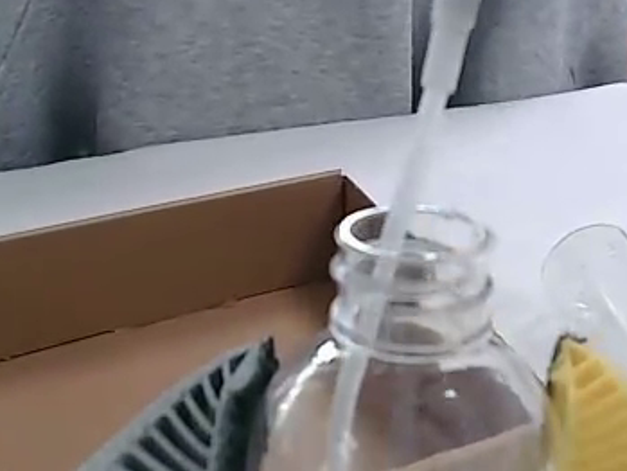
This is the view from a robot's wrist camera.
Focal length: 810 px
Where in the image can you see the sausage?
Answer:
There isn't a sausage in this view.
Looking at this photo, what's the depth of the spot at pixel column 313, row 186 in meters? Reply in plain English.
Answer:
Estimated at 0.399 m.
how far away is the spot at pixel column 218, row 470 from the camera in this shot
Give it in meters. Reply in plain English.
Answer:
It's roughly 0.102 m from the lens.
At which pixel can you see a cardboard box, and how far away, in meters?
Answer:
column 144, row 268, 0.388 m
